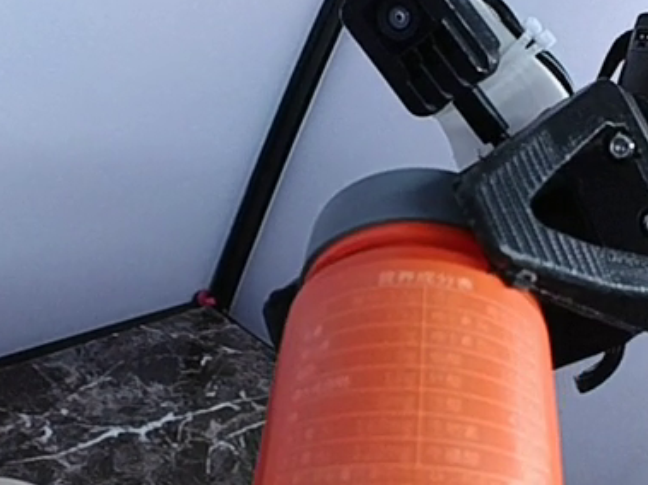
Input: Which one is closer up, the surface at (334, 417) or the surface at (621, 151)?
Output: the surface at (334, 417)
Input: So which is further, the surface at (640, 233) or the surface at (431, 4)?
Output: the surface at (431, 4)
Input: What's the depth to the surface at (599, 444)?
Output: ~67.4 centimetres
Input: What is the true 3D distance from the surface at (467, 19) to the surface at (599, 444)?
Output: ~67.8 centimetres
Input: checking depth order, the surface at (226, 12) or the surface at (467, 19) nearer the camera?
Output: the surface at (467, 19)
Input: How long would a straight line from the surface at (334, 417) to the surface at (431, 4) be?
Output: ~14.1 centimetres
